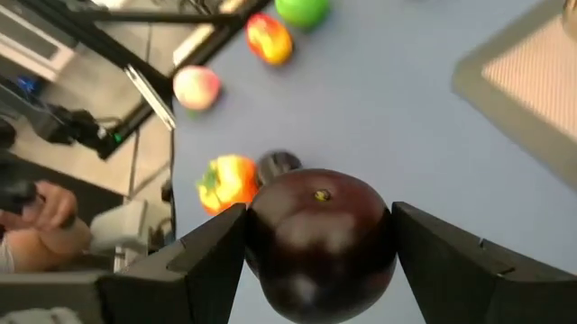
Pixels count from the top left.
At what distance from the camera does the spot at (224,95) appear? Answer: The depth is 52.6 centimeters.
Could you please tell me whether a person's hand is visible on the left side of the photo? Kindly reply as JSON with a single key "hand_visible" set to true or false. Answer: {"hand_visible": true}
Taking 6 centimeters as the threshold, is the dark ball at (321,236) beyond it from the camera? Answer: yep
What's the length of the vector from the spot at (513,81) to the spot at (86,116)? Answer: Straight line: 79.2 centimeters.
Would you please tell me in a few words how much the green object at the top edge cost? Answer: Can't tell its price from a photo.
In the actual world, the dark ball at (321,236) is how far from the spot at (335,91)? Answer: That's roughly 31.0 centimeters.
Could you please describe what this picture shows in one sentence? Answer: A gripper holds a shiny, dark round object above a grey-blue table with several colourful fruit- or vegetable-like items on it, while a person's hand is visible at the left.
